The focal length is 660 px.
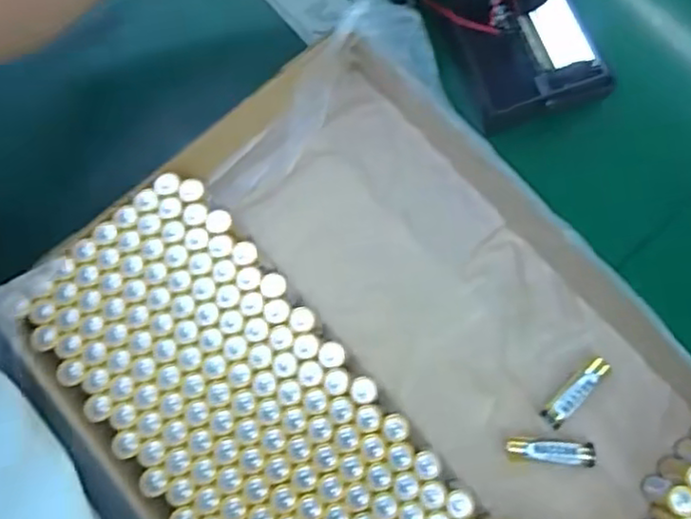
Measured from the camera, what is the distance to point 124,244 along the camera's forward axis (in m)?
0.38

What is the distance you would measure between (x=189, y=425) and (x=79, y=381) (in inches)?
2.51

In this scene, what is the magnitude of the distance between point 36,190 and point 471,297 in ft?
0.98

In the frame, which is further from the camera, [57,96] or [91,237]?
[57,96]

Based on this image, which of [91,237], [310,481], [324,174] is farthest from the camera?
[324,174]

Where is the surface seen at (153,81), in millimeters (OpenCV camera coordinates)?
(-134, -128, 476)

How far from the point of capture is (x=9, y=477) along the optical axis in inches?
11.79

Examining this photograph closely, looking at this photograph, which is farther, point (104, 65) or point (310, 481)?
point (104, 65)

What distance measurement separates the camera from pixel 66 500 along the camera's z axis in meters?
0.32

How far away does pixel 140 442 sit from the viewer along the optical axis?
36.0 centimetres

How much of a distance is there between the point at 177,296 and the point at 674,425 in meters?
0.29

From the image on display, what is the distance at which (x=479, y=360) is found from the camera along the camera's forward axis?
1.281ft

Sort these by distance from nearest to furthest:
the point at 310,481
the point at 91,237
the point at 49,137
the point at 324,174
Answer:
the point at 310,481
the point at 91,237
the point at 324,174
the point at 49,137

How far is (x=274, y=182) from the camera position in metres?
0.43

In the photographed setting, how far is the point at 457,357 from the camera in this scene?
393 millimetres

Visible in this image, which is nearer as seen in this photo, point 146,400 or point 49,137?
point 146,400

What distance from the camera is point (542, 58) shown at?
1.357 feet

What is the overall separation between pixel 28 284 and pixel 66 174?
11.6 centimetres

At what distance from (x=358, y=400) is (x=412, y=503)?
5.7cm

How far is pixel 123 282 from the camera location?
379mm

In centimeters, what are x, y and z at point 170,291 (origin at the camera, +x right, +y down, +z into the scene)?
(-9.3, 1.6, 37.4)

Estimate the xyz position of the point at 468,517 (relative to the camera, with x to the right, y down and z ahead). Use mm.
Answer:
(62, 127, 334)

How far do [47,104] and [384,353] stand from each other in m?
0.29
